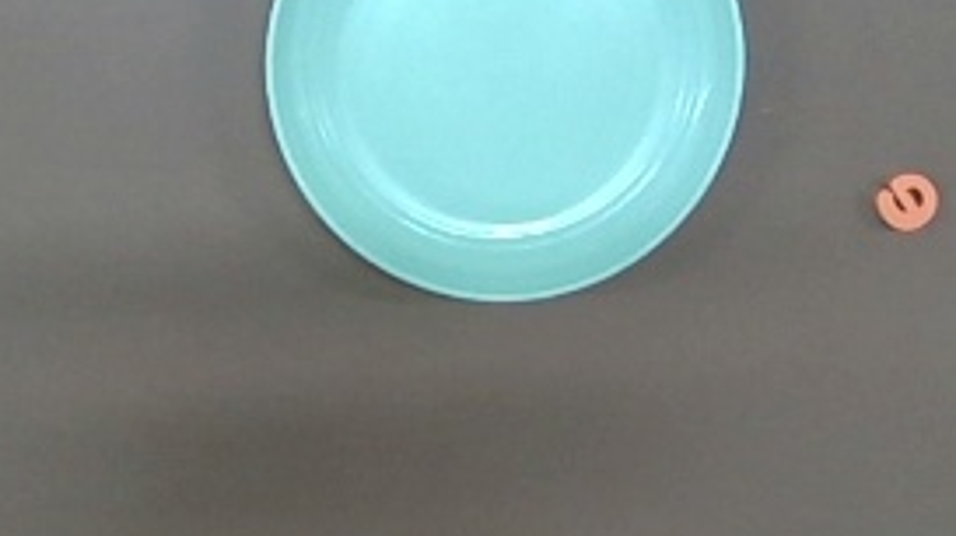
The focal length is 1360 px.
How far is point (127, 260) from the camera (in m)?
0.588
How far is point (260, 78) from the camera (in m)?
0.580
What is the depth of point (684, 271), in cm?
60.0
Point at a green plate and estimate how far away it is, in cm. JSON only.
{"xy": [506, 33], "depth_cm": 57.5}
